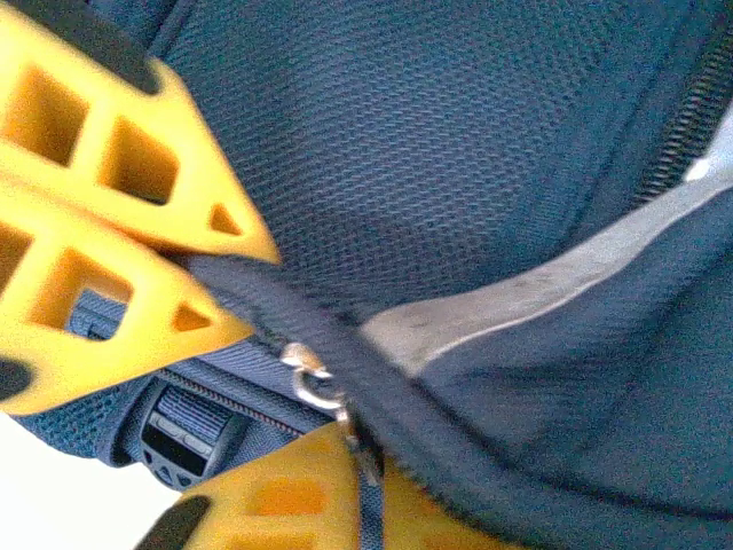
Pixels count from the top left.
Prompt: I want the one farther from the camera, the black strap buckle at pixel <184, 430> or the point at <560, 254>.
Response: the black strap buckle at pixel <184, 430>

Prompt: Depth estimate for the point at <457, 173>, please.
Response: 9.6 centimeters

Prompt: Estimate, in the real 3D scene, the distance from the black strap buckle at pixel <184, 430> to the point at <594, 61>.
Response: 14.8 centimeters

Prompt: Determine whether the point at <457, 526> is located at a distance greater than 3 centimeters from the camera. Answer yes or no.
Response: yes

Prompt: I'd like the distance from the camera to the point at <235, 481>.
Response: 6.8 centimeters

